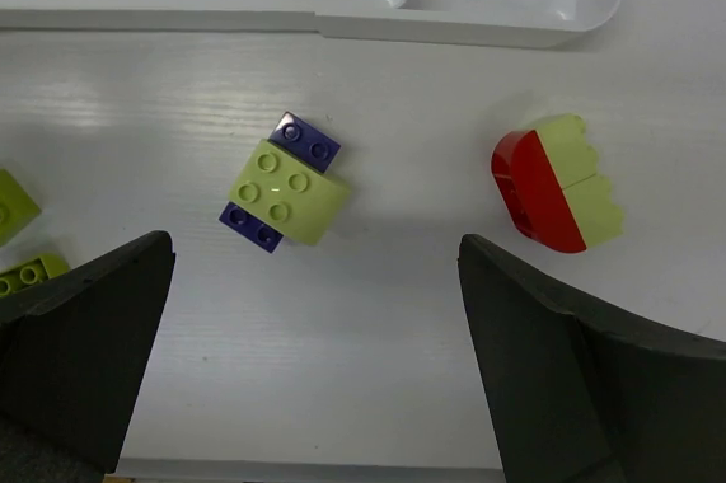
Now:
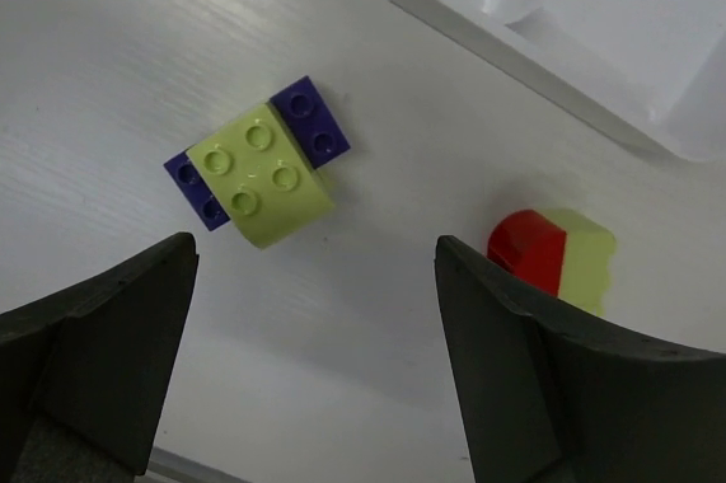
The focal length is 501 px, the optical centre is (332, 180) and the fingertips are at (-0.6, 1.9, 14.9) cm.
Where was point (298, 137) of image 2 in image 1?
[296, 153]
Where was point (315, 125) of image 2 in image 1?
[308, 140]
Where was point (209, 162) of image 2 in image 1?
[242, 194]
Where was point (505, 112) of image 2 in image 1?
[449, 70]
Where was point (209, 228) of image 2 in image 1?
[268, 250]
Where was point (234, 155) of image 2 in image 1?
[257, 183]
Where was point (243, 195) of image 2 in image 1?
[275, 206]
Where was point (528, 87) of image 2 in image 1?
[455, 43]
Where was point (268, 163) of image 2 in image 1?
[282, 177]
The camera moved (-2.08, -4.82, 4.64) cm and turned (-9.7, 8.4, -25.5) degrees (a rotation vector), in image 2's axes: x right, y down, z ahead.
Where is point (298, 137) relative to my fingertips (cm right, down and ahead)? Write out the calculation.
Match in image 1: (296, 153)
Lens distortion: small
Corrected for the turn = (296, 153) rotated by (9.7, -8.4, 25.5) degrees = (256, 37)
Shift in y = 37 - 137 = -100 px
Pixels from centre = 37 - 180 = -143 px
Depth = (focal length × move down - pixels from centre × move ahead) / shift = (501 × (-4.82) - (-143) × 4.64) / (-100) = (-2414.82 - (-663.52)) / (-100) = -1751.3 / (-100) = 17.5 cm
Right of the camera = (x - centre x) × depth / focal length = (298 - 332) × 17.5 / 501 = -1.2 cm
Down from the camera = (y - centre y) × depth / focal length = (137 - 180) × 17.5 / 501 = -1.5 cm
Offset = (right, down, depth) - fingertips = (-1.2, -1.5, 17.5) - (-0.6, 1.9, 14.9) = (-0.6, -3.4, 2.6) cm
Between the fingers? no
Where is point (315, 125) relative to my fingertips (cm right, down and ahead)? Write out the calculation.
Match in image 1: (308, 140)
Lens distortion: small
Corrected for the turn = (308, 140) rotated by (9.7, -8.4, 25.5) degrees = (274, 31)
Shift in y = 31 - 125 = -94 px
Pixels from centre = 31 - 180 = -149 px
Depth = (focal length × move down - pixels from centre × move ahead) / shift = (501 × (-4.82) - (-149) × 4.64) / (-94) = (-2414.82 - (-691.36)) / (-94) = -1723.46 / (-94) = 18.3 cm
Right of the camera = (x - centre x) × depth / focal length = (315 - 332) × 18.3 / 501 = -0.6 cm
Down from the camera = (y - centre y) × depth / focal length = (125 - 180) × 18.3 / 501 = -2.0 cm
Offset = (right, down, depth) - fingertips = (-0.6, -2.0, 18.3) - (-0.6, 1.9, 14.9) = (0.0, -3.9, 3.4) cm
Between the fingers? no
